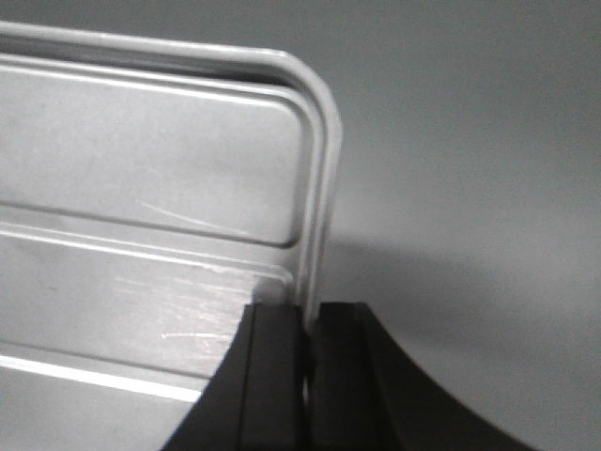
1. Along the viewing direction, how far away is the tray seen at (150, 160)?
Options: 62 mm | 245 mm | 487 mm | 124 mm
124 mm
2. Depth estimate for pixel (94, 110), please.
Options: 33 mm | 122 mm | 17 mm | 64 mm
122 mm
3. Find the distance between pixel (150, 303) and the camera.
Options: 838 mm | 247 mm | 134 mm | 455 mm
134 mm
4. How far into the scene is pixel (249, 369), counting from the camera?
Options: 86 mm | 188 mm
86 mm
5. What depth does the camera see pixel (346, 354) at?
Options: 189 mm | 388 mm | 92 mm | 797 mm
92 mm
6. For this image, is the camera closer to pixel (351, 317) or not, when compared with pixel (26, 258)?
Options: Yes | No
Yes
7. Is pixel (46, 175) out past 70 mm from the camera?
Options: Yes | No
Yes
